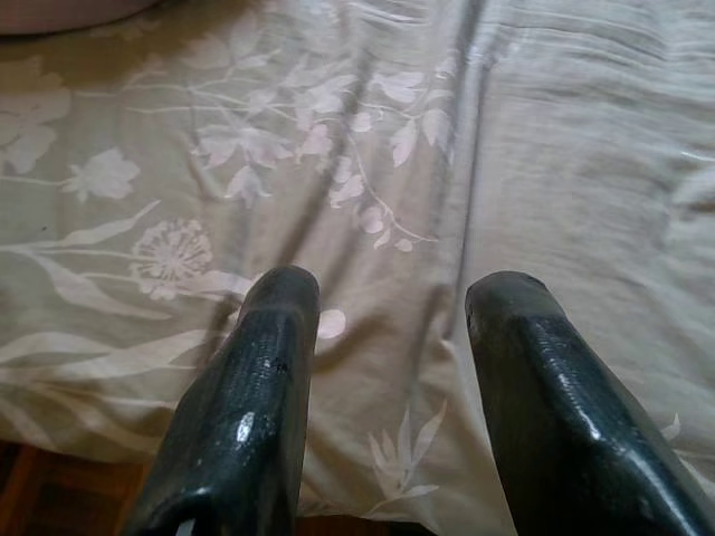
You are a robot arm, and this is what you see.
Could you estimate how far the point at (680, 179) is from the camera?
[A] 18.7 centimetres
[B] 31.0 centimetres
B
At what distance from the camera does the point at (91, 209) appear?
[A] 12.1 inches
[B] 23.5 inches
A
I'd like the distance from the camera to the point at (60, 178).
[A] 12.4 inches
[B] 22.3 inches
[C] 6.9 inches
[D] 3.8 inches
A
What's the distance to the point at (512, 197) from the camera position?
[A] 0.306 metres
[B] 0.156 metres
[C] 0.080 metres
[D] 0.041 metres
A
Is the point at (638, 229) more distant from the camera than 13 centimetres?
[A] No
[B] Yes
B
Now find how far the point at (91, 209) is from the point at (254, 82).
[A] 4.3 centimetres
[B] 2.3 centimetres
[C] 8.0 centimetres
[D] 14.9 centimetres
D
